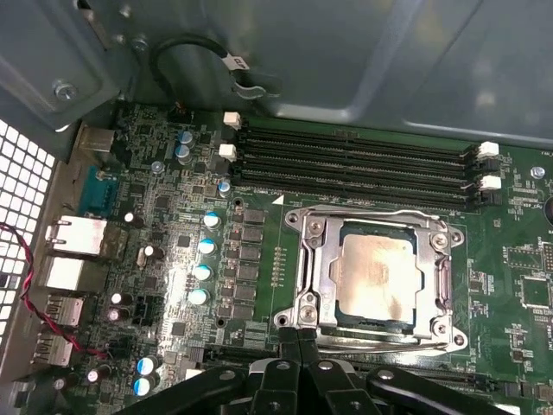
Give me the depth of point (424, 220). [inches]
7.6 in.
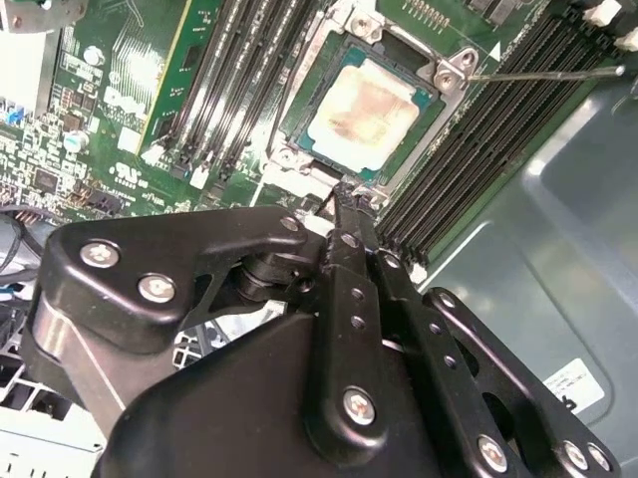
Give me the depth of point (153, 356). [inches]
2.7 in.
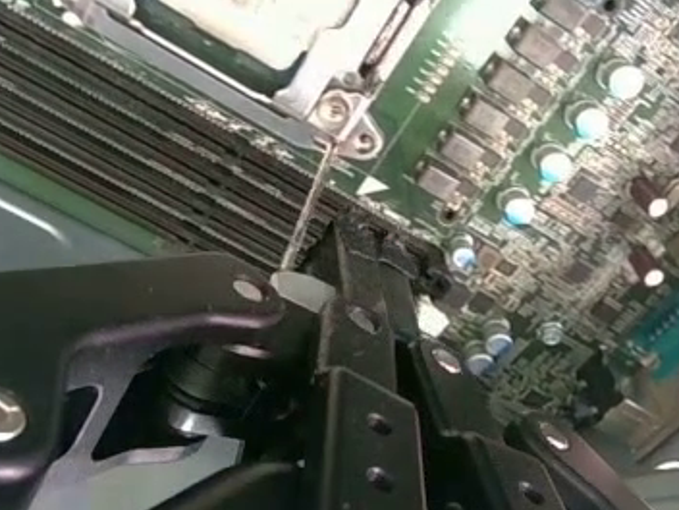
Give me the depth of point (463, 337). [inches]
9.4 in.
